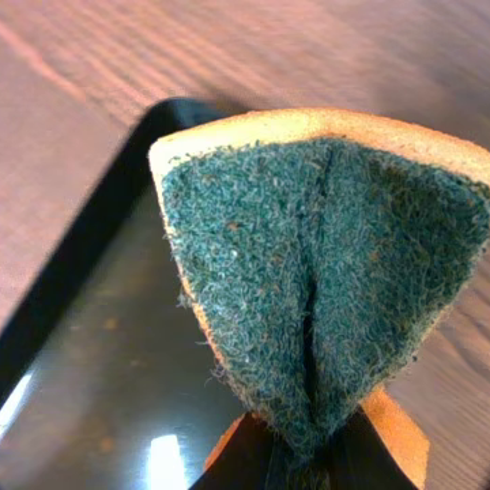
The sponge — how wide is it in reality? -> Approx. 4.5 cm
What depth does the camera see the sponge at? -> Approx. 6.7 cm
